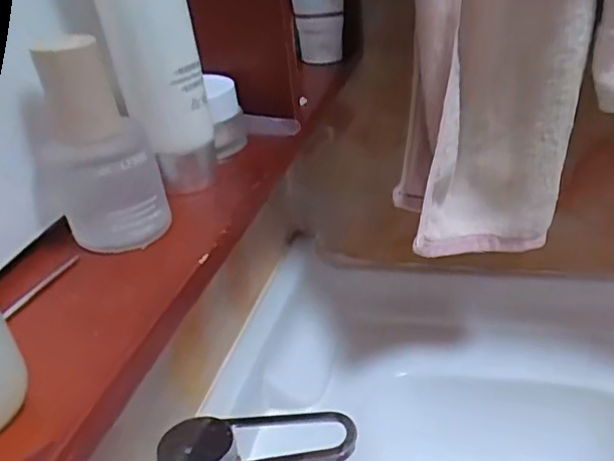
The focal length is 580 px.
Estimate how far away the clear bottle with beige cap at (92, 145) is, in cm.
24.6
